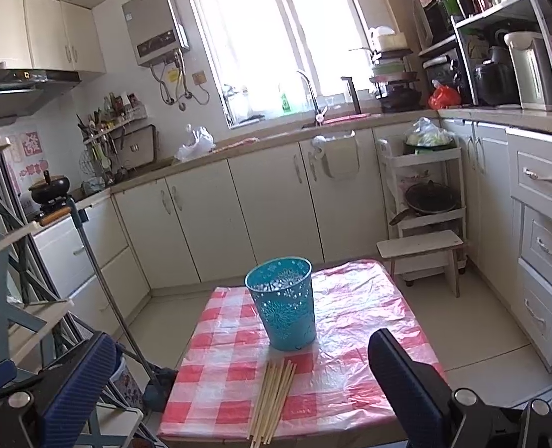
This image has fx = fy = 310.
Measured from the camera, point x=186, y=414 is 45.5 cm away.
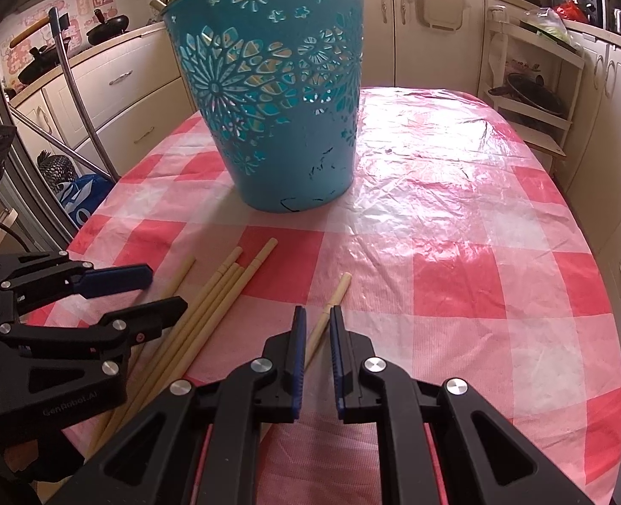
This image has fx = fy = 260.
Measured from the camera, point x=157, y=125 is 107.0 cm away.
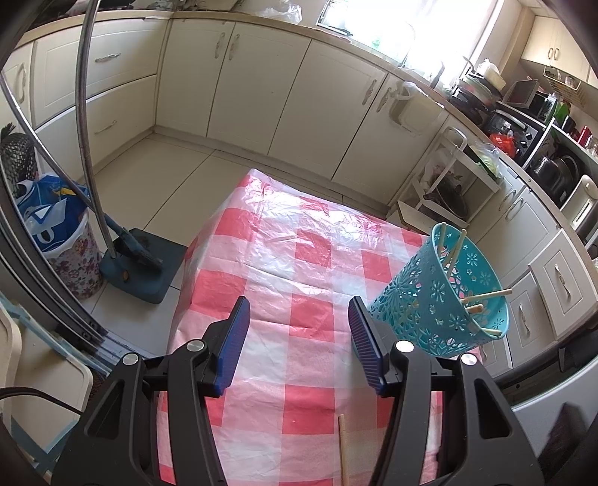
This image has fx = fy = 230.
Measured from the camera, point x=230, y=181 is 105.7 cm away.
